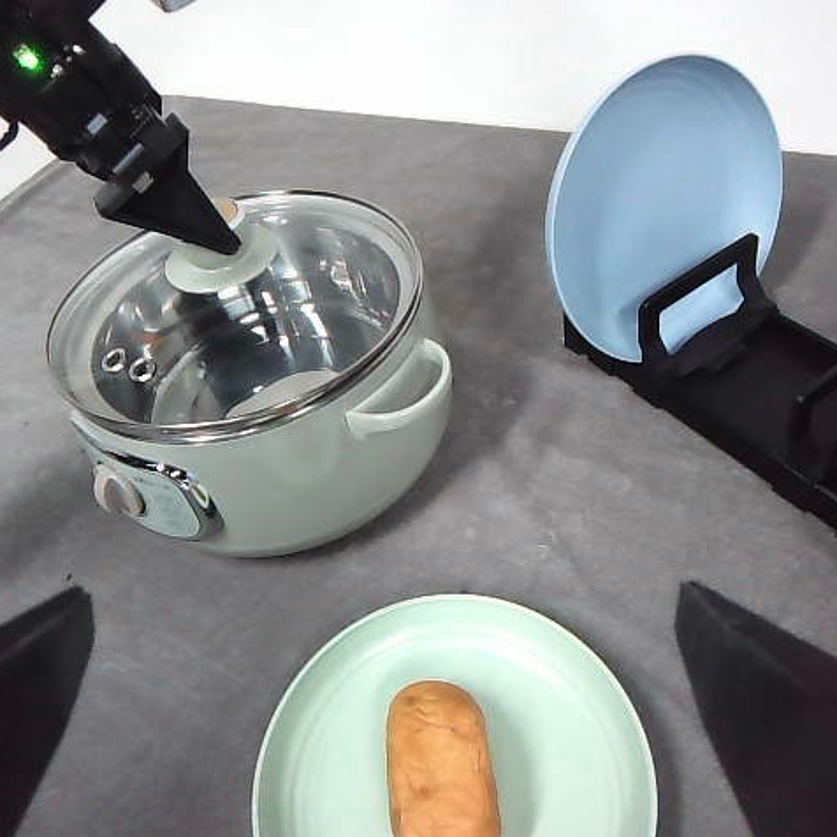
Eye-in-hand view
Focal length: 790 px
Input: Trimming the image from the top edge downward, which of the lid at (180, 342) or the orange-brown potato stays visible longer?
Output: the orange-brown potato
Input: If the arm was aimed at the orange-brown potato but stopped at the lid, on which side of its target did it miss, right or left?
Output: left
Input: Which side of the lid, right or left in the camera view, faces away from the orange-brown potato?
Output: left
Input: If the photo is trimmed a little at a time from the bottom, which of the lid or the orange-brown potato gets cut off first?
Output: the orange-brown potato
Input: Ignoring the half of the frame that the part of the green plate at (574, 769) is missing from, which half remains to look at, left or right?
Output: right
